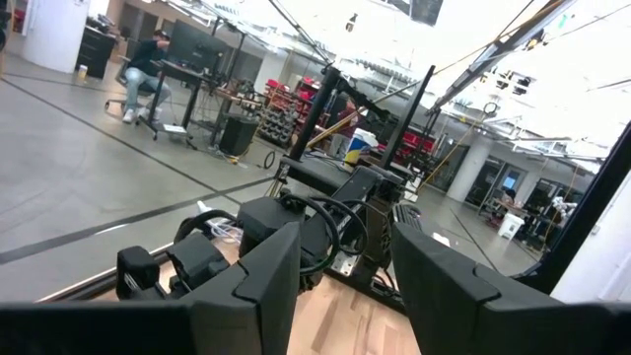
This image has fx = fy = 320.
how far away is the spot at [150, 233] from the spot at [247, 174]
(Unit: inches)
Around 67.0 in, point to point.
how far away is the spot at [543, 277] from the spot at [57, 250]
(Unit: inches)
Around 79.0 in, point to point.
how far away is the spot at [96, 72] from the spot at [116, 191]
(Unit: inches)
Around 120.5 in, point to point.
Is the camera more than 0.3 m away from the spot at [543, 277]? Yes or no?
yes
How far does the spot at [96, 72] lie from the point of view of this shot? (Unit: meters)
The depth is 4.345 m.
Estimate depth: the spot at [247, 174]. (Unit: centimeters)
The depth is 362.1 cm.
